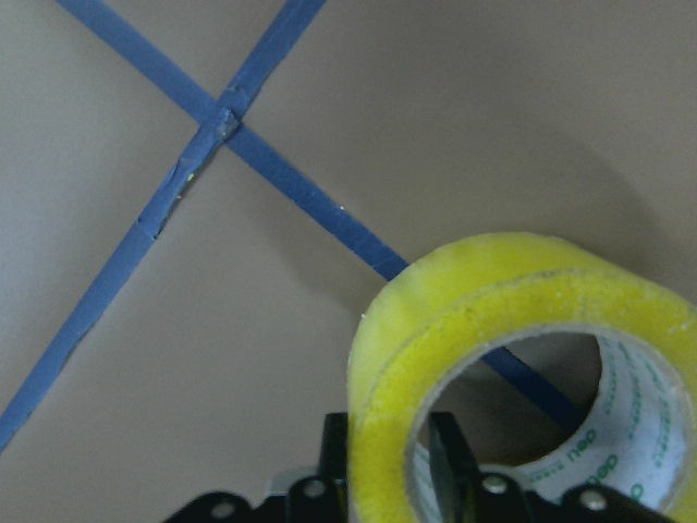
Along the optical axis, what's the offset from the spot at <199, 503> to the spot at <346, 316>?
a: 8.2 centimetres
b: 5.8 centimetres
c: 11.6 centimetres
d: 16.5 centimetres
-> a: 8.2 centimetres
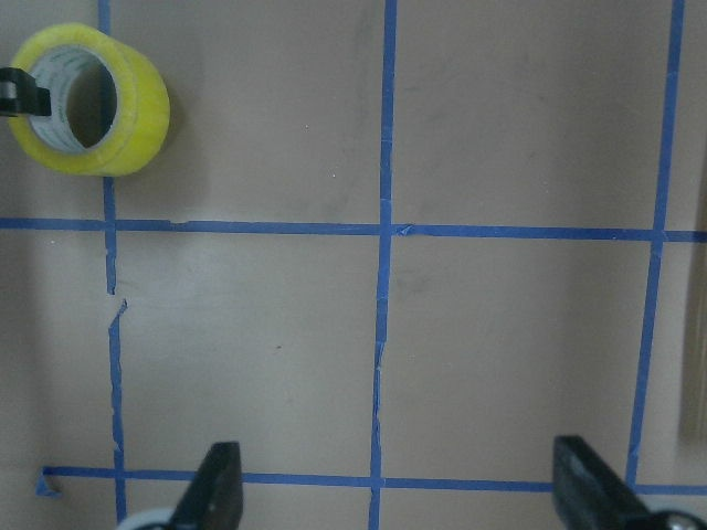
Along the optical axis, what's the offset from the spot at <573, 462> to the spot at <249, 189>?
a: 31.7 centimetres
b: 15.0 centimetres
c: 21.8 centimetres
d: 10.3 centimetres
-> a: 31.7 centimetres
